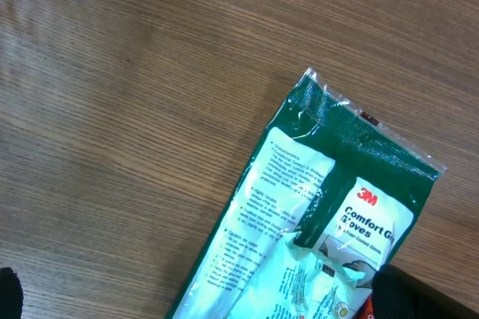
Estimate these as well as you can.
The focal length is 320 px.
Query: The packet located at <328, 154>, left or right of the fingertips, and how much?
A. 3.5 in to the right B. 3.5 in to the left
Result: A. 3.5 in to the right
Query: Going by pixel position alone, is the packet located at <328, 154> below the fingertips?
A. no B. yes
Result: A. no
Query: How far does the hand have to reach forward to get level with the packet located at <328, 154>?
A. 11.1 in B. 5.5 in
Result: B. 5.5 in
